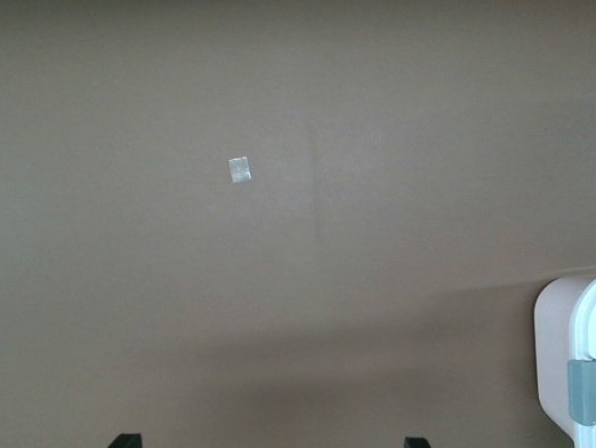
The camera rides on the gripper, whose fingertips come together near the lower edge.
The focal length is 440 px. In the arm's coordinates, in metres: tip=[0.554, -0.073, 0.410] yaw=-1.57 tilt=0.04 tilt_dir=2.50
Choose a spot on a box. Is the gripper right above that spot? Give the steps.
Box: pixel (556, 356)
Going straight down, the gripper lands at: (302, 289)
Error right in the picture ≈ 0.288 m
Error up in the picture ≈ -0.069 m
Picture right, in the arm's axes = (cos(yaw), sin(yaw)) = (cos(-1.57), sin(-1.57)) = (0.001, -1.000)
Picture up, in the arm's axes = (-sin(yaw), cos(yaw)) = (1.000, 0.001)
Move = error right × picture right + error up × picture up = 0.288 × (0.001, -1.000) + (-0.069) × (1.000, 0.001) = (-0.069, -0.288) m
Target = tip + move = (0.554, -0.073) + (-0.069, -0.288) = (0.485, -0.361) m
Length of the move = √((-0.069)² + (-0.288)²) = 0.296 m
Lined up (within 0.02 m)? 0.296 ≥ 0.02, so no
